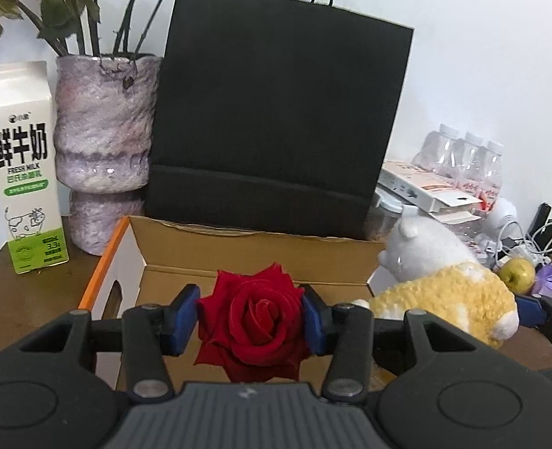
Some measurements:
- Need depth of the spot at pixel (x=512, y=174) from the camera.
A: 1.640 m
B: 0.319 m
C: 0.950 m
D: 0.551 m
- D
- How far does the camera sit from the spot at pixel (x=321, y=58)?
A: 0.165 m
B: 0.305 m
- B
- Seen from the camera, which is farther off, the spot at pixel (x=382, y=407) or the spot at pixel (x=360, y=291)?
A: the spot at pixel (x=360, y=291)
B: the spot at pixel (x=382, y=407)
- A
